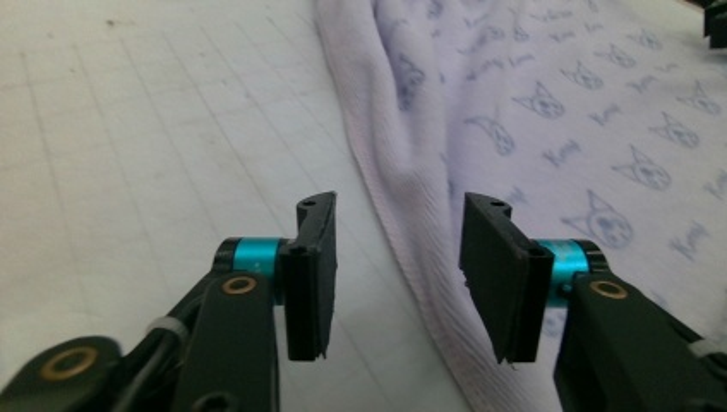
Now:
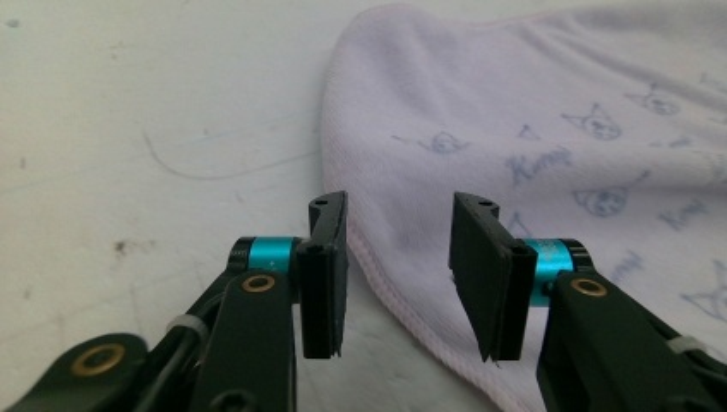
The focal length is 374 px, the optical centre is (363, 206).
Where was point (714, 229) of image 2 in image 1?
[513, 44]
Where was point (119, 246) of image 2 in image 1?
[110, 23]
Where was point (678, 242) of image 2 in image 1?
[488, 49]
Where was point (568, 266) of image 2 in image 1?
on the gripper
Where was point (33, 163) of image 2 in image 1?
out of view
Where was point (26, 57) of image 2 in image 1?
out of view
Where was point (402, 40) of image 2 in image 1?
out of view
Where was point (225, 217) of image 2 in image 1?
[182, 17]
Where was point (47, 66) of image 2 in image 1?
out of view
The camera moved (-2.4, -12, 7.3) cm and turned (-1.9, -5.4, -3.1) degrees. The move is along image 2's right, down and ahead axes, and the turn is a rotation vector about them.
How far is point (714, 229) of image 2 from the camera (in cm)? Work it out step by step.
Match in image 1: (513, 44)
Lens distortion: small
Without the rotation = (513, 44) rotated by (1.9, 5.4, 3.1) degrees = (568, 31)
Disparity in y = 31 - 229 = -198 px
Pixels from centre = 31 - 206 = -175 px
Depth = (focal length * move down - pixels from centre * move ahead) / disparity = (374 * (-12) - (-175) * 7.3) / (-198) = (-4488 - (-1277.5)) / (-198) = -3210.5 / (-198) = 16.2 cm
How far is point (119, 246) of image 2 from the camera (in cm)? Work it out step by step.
Match in image 1: (110, 23)
Lens distortion: small
Without the rotation = (110, 23) rotated by (1.9, 5.4, 3.1) degrees = (165, 6)
Disparity in y = 6 - 246 = -240 px
Pixels from centre = 6 - 206 = -200 px
Depth = (focal length * move down - pixels from centre * move ahead) / disparity = (374 * (-12) - (-200) * 7.3) / (-240) = (-4488 - (-1460)) / (-240) = -3028 / (-240) = 12.6 cm
